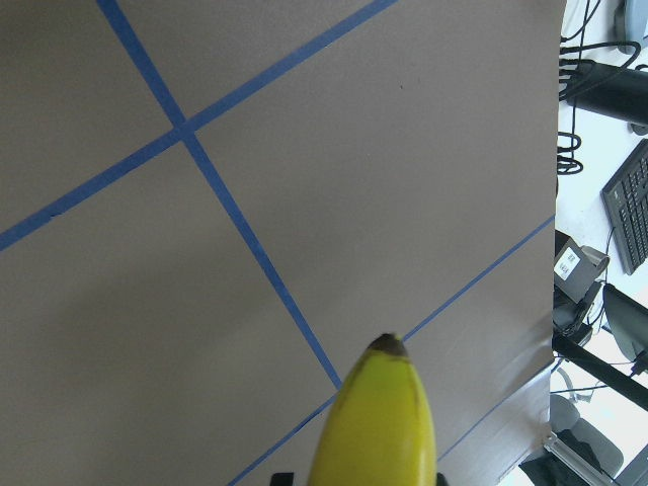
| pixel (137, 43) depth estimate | 0.290 metres |
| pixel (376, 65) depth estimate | 0.394 metres |
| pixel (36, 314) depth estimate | 0.334 metres |
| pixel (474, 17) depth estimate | 0.427 metres |
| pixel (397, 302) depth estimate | 0.571 metres |
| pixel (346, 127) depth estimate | 0.407 metres |
